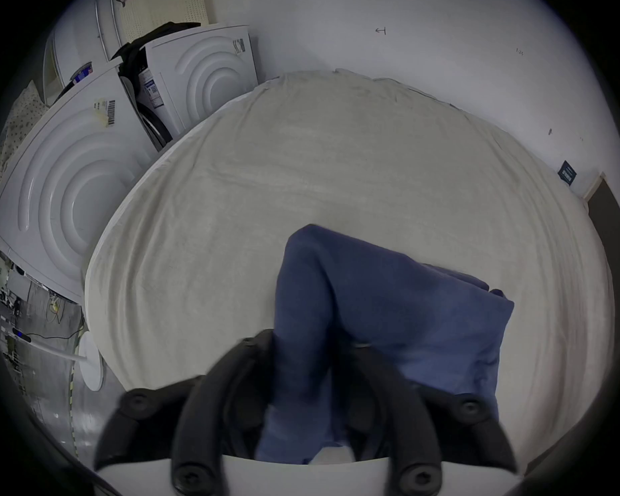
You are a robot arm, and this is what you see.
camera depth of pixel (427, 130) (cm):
31.2
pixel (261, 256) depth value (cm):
18.8
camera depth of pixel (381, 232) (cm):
19.4
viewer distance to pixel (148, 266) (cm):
18.6
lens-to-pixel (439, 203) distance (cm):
21.0
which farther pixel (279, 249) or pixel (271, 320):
pixel (279, 249)
